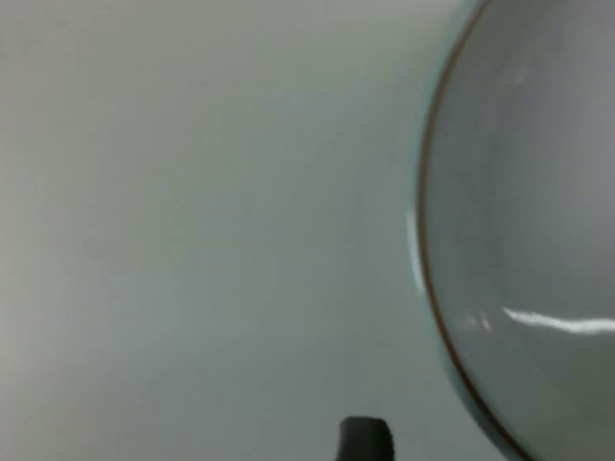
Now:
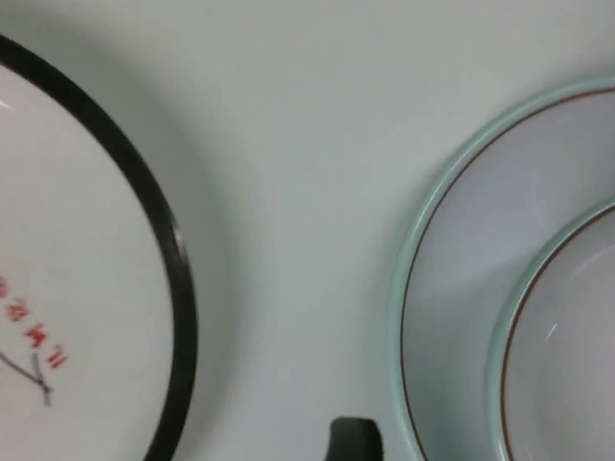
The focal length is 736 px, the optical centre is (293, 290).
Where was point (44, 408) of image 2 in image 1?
out of view
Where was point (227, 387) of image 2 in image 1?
out of view
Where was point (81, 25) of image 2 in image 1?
out of view
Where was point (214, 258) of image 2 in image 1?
out of view
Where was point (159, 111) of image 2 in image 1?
out of view
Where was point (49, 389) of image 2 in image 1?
out of view
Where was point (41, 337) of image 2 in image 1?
out of view
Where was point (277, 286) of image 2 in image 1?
out of view
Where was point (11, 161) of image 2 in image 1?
out of view
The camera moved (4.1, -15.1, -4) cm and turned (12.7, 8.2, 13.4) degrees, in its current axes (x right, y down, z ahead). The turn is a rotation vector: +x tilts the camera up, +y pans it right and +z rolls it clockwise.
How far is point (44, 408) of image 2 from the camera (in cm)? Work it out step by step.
Same point in image 1: out of view, so can't triangulate
Depth by eye ≈ 23.1 cm
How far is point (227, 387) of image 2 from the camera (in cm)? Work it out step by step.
Same point in image 1: out of view, so can't triangulate
Depth by eye ≈ 24.6 cm
